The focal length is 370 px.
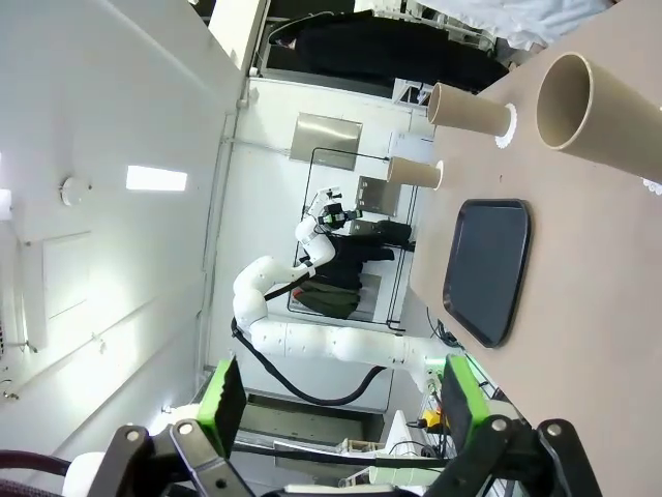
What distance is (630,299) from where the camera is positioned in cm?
30.6

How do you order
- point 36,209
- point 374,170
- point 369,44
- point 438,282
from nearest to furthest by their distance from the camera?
point 438,282 → point 36,209 → point 369,44 → point 374,170

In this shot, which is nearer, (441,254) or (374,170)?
(441,254)

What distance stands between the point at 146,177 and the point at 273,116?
7.100 ft

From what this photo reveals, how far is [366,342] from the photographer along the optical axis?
1.098m

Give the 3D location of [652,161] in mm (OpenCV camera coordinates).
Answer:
(279, -86, 234)

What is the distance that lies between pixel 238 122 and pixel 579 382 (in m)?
4.662

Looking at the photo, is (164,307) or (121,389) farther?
(164,307)

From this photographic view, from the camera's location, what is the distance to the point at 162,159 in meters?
2.864

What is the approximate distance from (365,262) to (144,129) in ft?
9.088

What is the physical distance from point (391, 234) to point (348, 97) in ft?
5.744

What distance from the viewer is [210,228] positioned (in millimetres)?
4233

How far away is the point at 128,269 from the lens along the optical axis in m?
2.622

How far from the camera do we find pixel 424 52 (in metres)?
2.153

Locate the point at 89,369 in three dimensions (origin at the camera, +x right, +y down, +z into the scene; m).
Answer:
(-1.718, 0.769, 2.175)

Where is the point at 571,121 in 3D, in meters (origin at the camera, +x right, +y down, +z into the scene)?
(0.218, -0.127, 0.280)

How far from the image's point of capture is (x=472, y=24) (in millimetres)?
840

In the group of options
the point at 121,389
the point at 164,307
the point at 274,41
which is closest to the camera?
the point at 274,41

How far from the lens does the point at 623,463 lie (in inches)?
9.93

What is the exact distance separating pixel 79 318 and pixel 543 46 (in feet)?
8.848

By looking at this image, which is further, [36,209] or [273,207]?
[273,207]

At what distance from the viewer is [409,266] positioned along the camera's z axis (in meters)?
4.401

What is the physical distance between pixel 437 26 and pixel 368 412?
4707mm
